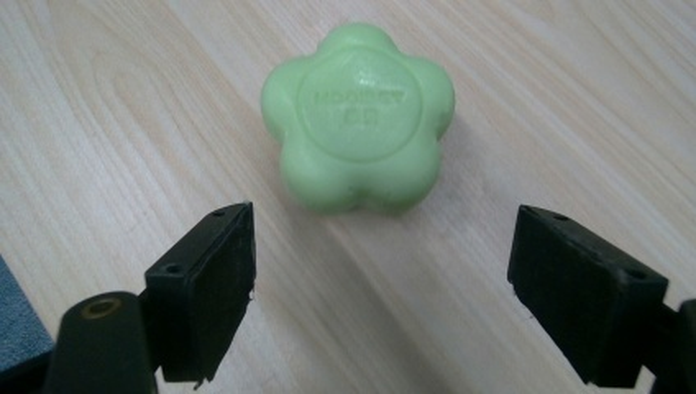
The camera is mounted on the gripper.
Q: Any soap bar in view? Reply YES or NO.
A: YES
Q: I want to know how far pixel (508, 376) is from the camera.
A: About 13.0 cm from the camera.
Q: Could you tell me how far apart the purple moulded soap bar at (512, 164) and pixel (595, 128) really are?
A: This photo doesn't show any purple moulded soap bar.
